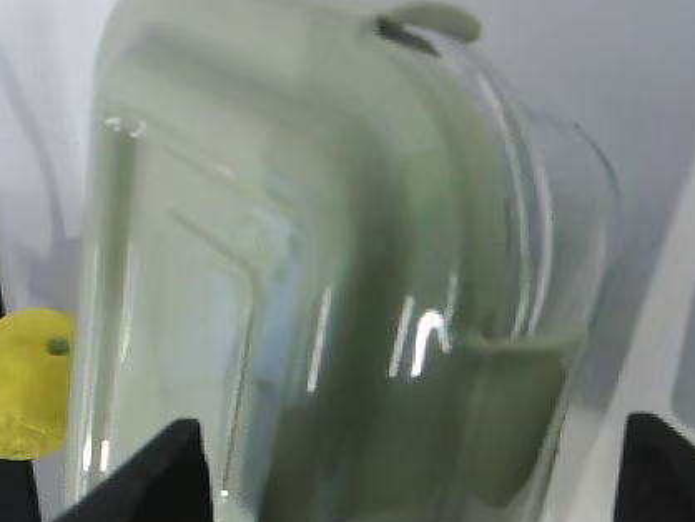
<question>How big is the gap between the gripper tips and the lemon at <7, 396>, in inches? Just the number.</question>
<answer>8</answer>
